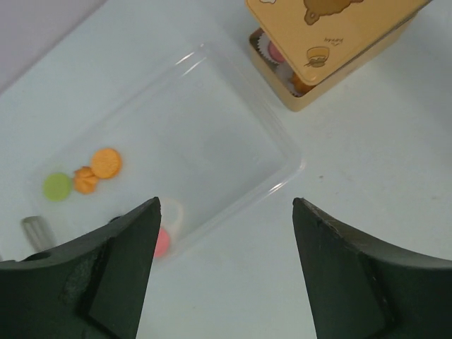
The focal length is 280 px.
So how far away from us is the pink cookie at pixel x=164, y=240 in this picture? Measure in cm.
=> 39.6 centimetres
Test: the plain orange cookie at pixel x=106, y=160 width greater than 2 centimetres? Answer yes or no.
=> yes
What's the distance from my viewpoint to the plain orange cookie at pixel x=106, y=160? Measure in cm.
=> 41.7 centimetres
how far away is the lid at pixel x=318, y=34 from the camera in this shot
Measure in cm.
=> 25.7 centimetres
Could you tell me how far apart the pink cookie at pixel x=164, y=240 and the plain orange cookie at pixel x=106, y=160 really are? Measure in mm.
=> 150 millimetres
